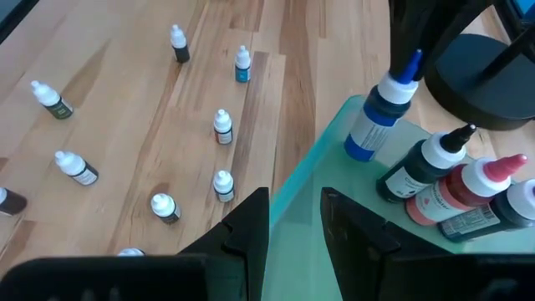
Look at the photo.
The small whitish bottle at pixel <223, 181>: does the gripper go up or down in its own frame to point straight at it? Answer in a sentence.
In the gripper's own frame, the vertical direction toward the small whitish bottle at pixel <223, 181> is down.
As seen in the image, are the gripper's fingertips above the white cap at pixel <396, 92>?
No.
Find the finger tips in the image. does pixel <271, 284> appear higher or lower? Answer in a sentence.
In the image, pixel <271, 284> appears lower than the finger tips.
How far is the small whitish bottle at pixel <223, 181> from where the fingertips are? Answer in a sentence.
The small whitish bottle at pixel <223, 181> sits 5.5 in from the gripper's fingertips.
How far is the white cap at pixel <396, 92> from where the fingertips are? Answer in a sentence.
The white cap at pixel <396, 92> sits 5.9 in from the gripper's fingertips.
